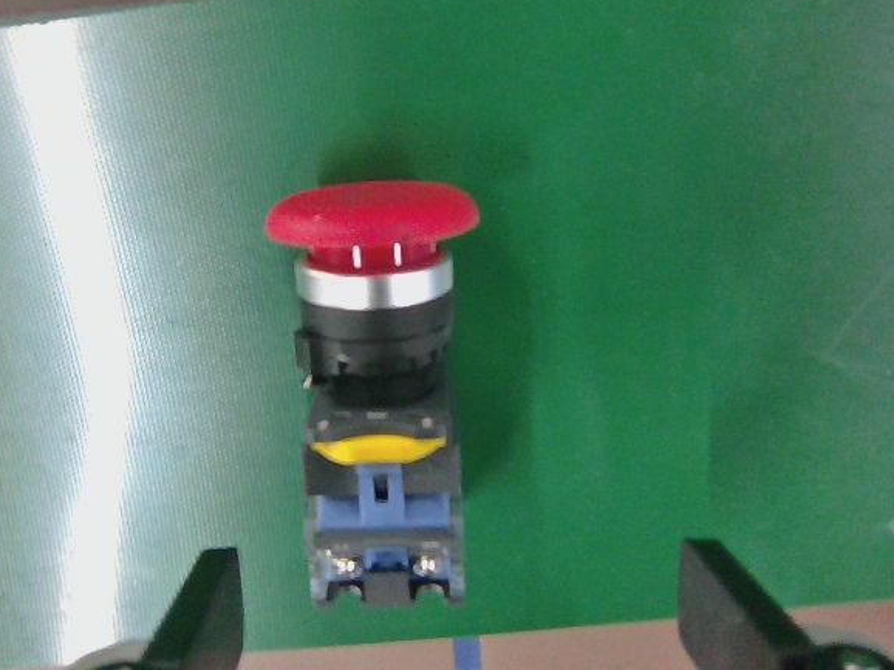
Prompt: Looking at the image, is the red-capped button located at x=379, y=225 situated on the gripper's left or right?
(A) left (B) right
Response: (A) left

